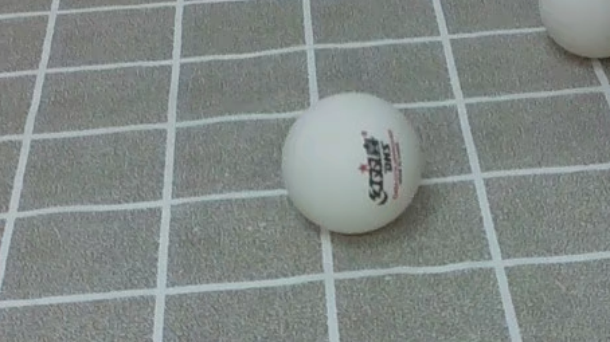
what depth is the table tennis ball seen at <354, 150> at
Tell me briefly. Estimated at 0.335 m.
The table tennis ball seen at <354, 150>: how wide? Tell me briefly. It's about 0.039 m across.
